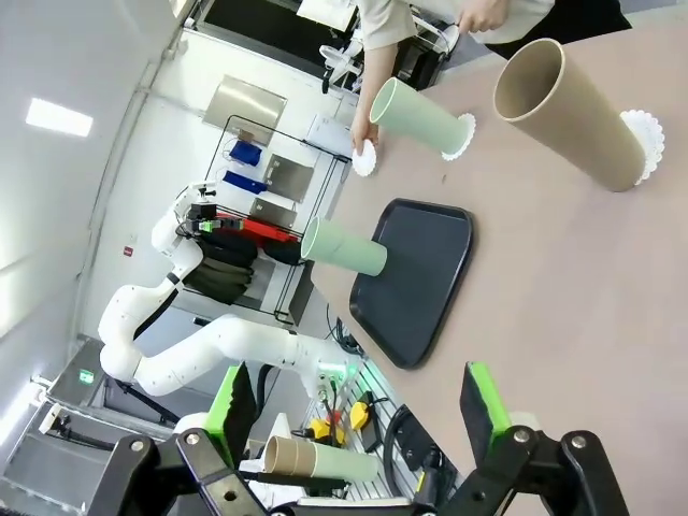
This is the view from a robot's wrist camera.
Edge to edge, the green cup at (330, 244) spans 7 cm.
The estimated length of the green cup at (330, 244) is 17 cm.
